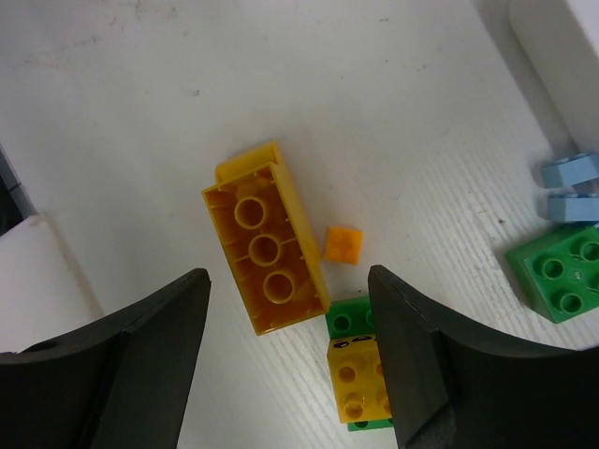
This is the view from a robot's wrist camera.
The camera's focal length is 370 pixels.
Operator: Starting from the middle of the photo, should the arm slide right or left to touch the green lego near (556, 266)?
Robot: right
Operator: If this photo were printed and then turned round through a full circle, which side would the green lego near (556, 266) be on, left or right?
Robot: right
